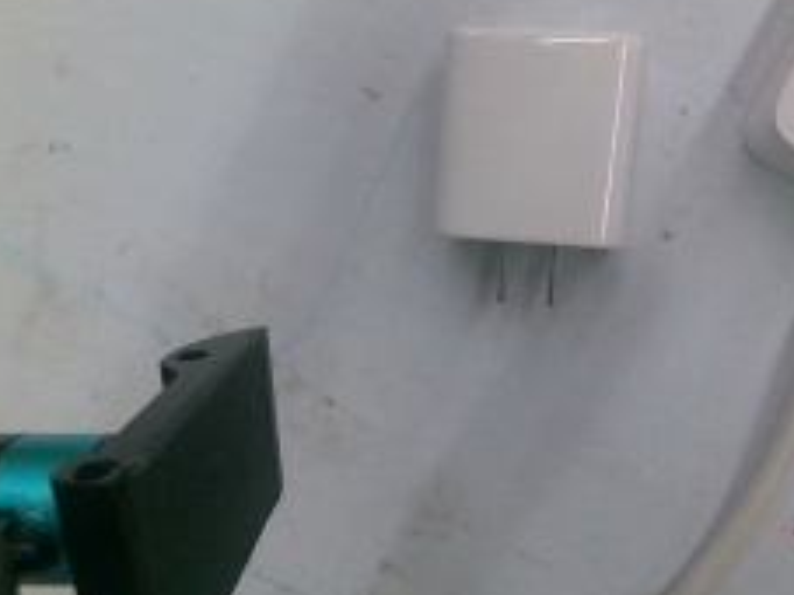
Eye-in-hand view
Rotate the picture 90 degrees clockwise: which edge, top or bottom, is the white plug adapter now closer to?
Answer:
Bottom
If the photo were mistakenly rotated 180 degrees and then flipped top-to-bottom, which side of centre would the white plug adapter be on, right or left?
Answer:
Left
